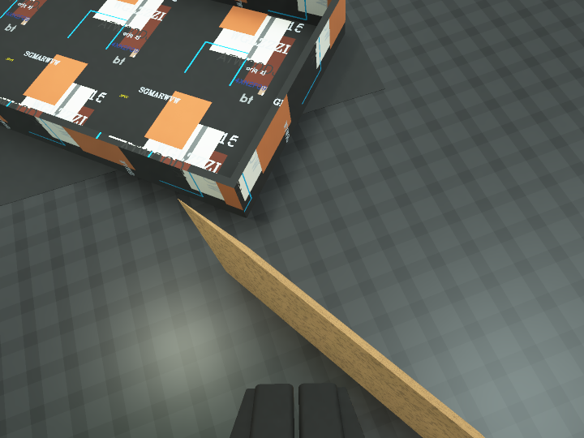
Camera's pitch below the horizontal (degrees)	64°
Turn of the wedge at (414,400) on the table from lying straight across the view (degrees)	41°
